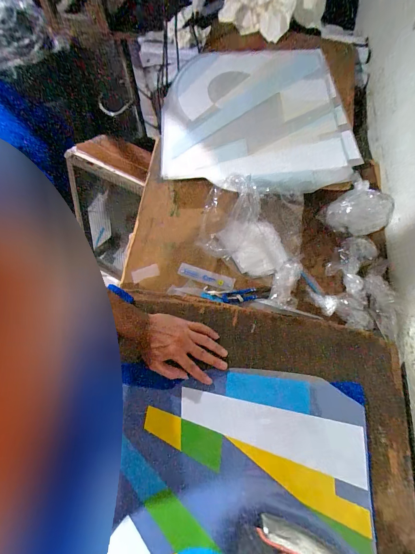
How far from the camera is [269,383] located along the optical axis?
526 mm

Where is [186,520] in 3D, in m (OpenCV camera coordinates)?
(-0.033, 0.379, 0.444)

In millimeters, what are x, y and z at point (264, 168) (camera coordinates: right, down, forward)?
(140, -265, 700)

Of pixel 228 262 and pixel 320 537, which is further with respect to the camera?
pixel 228 262

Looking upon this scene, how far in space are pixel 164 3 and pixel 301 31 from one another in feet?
1.56

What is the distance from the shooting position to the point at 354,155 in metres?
0.71

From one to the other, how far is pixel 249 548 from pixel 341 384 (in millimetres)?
293

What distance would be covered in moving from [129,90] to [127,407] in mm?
1716

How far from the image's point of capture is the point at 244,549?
42.0 cm

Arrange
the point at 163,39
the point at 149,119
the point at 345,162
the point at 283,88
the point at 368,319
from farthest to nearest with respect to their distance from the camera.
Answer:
the point at 149,119 > the point at 163,39 > the point at 283,88 > the point at 345,162 > the point at 368,319

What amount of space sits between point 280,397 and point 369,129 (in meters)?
0.83

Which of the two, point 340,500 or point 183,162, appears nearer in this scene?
point 340,500

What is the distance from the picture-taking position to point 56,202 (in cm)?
93.7

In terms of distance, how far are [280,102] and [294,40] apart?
0.857ft

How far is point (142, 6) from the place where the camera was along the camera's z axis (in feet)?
3.55

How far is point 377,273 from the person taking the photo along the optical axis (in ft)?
2.07

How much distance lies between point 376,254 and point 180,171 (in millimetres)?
498

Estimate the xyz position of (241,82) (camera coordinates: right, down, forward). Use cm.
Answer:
(9.5, -54.2, 79.3)

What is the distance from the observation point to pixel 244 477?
18.43 inches

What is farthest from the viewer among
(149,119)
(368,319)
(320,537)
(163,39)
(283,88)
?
(149,119)

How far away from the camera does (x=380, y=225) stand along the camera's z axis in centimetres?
65.9

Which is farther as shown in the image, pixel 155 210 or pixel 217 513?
pixel 155 210

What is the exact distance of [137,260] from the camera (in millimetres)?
698
